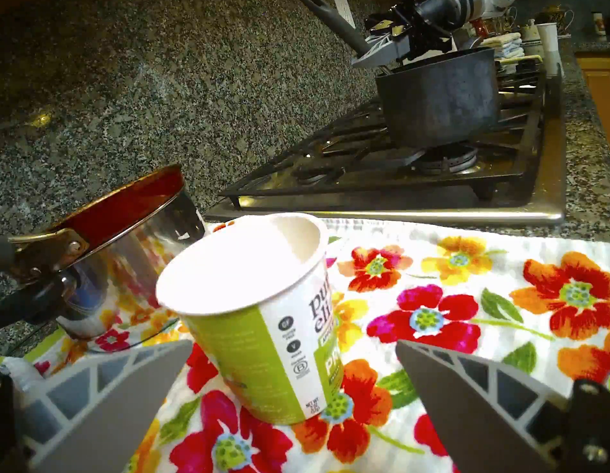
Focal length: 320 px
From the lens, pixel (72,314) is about 9.7 inches away.
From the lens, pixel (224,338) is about 4.8 inches away.
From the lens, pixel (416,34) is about 15.9 inches away.
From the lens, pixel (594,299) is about 6.2 inches away.
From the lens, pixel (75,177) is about 17.6 inches away.
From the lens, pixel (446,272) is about 8.9 inches away.
